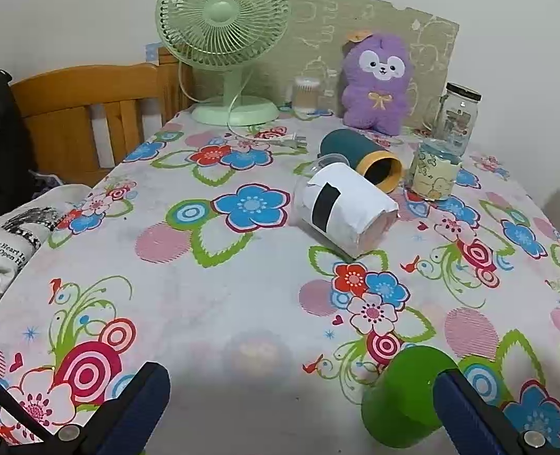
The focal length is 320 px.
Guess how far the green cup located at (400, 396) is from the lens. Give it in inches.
Roughly 5.4 in from the viewpoint.
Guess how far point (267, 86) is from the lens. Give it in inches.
Roughly 26.9 in from the viewpoint.
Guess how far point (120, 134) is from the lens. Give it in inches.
Roughly 29.0 in from the viewpoint.
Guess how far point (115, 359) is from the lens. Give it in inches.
Roughly 7.5 in from the viewpoint.
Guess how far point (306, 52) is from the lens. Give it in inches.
Roughly 24.8 in from the viewpoint.
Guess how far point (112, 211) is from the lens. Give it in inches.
Roughly 13.1 in from the viewpoint.
